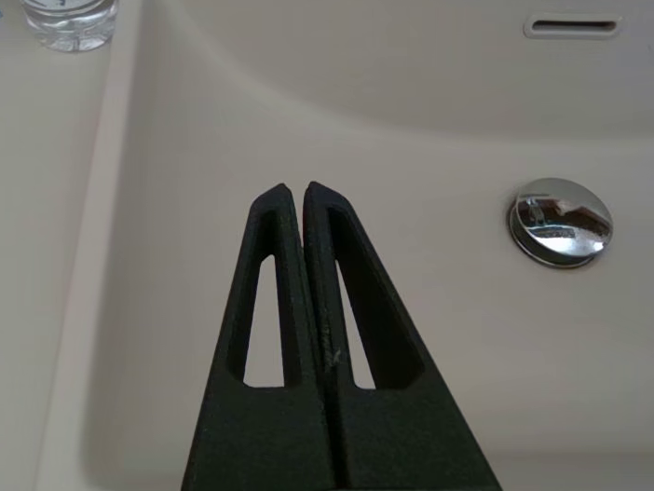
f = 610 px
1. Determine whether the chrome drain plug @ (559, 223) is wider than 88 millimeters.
No.
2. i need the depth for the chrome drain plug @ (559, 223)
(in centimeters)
Roughly 43.0 centimeters.
